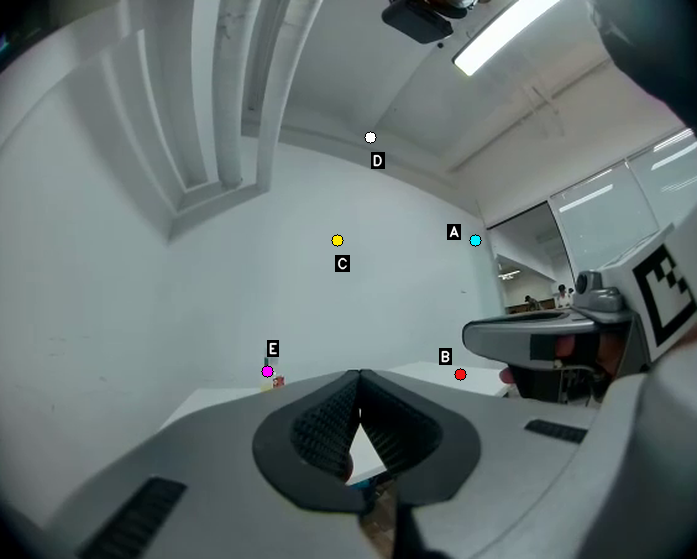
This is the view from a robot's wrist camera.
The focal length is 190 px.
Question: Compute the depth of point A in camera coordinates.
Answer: Estimated at 2.02 m.

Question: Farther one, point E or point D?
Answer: Looks like point D.

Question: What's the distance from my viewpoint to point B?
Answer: It's 0.71 m away.

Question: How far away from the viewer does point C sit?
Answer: Estimated at 1.22 m.

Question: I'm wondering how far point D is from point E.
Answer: approx 2.46 m

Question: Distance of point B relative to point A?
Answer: About 1.93 m apart.

